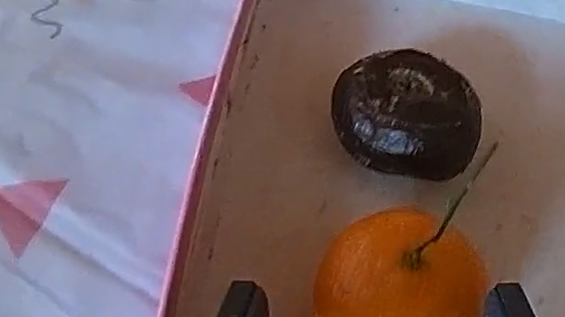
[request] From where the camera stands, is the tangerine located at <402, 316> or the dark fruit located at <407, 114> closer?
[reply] The tangerine.
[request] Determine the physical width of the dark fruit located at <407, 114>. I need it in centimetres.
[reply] 4.3 cm.
